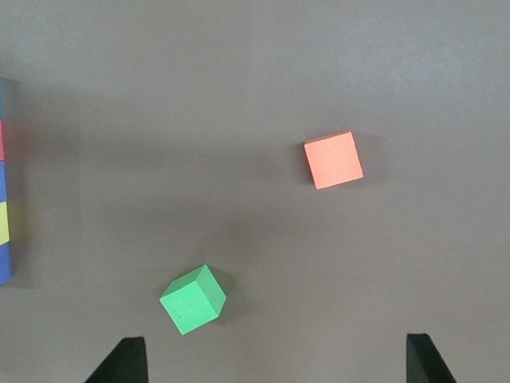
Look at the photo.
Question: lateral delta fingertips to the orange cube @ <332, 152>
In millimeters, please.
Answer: 48 millimeters to the right

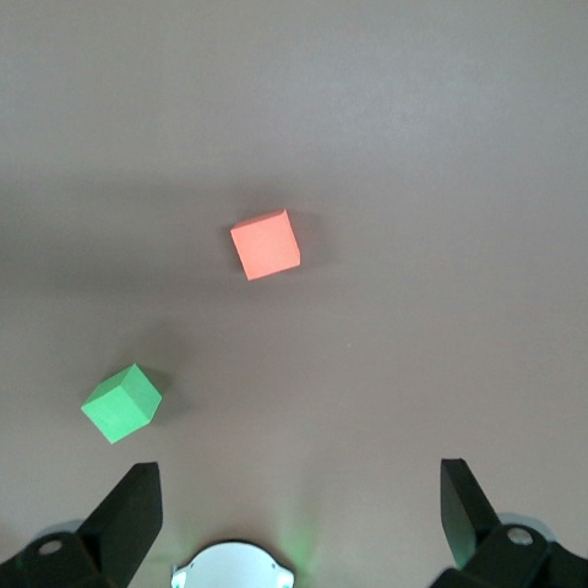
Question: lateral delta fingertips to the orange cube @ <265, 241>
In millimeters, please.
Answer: 60 millimeters to the left

